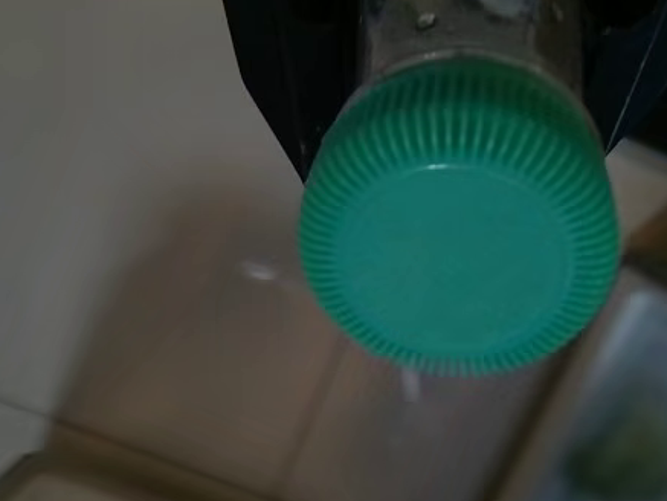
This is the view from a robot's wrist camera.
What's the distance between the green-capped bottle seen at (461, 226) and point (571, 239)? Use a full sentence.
The distance separating the green-capped bottle seen at (461, 226) and point (571, 239) is roughly 1.1 centimeters.
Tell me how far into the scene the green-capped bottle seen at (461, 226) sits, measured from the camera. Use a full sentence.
As far as I can tell, the green-capped bottle seen at (461, 226) is 6.0 centimeters from the camera.
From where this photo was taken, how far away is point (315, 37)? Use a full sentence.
From the viewpoint of this photo, point (315, 37) is 7.2 centimeters away.
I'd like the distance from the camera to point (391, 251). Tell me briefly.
Looking through the camera, point (391, 251) is about 6.3 centimeters away.
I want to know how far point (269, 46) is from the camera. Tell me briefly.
The distance between the lens and point (269, 46) is 7.2 centimeters.
